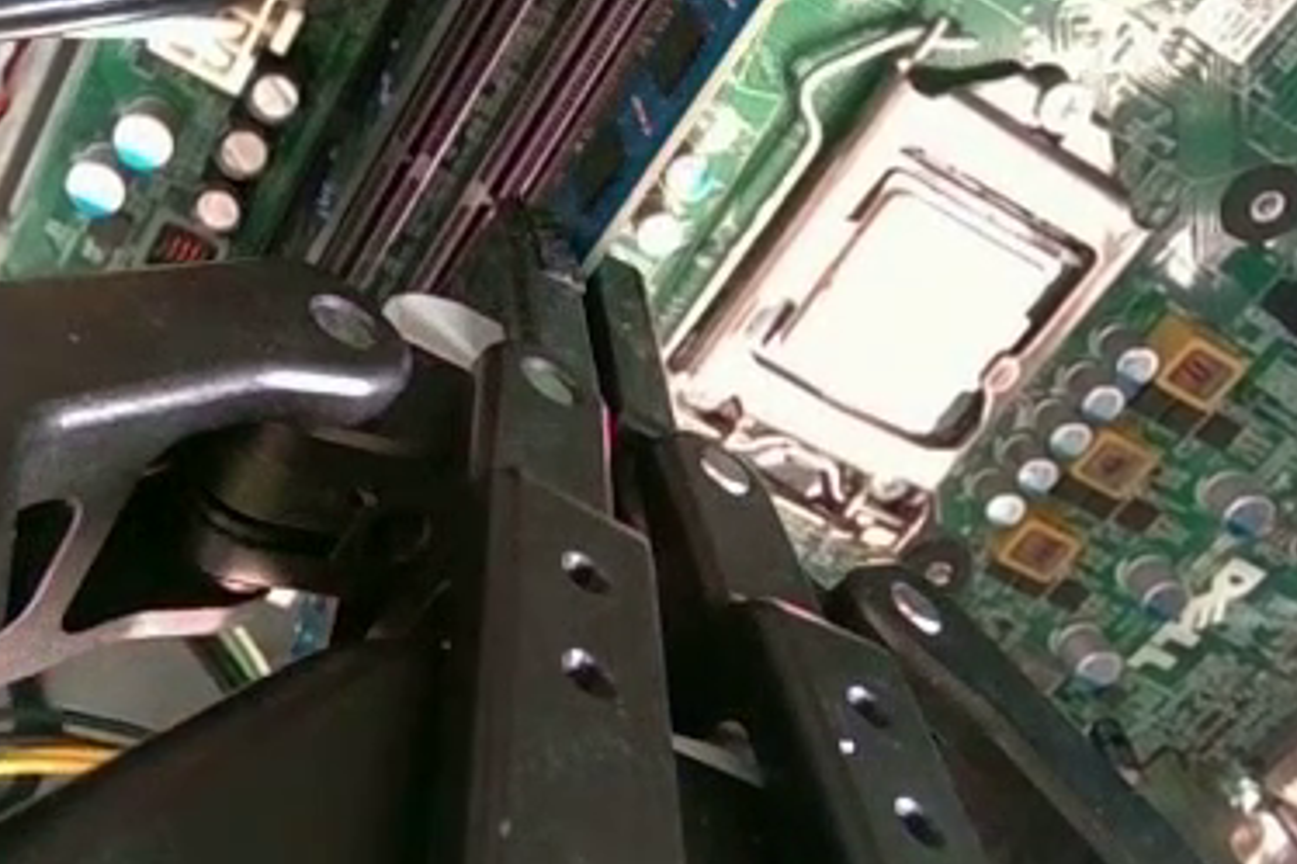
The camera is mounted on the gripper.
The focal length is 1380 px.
Operator: Not the length, the width: how wide is the square metal processor socket? Report lengths in cm. Round it. Say it as you would aloud.
Robot: Six centimetres.
Operator: Need depth of the square metal processor socket from the camera. Report lengths in cm. Round it. Say it as you would aloud.
Robot: Nineteen centimetres.
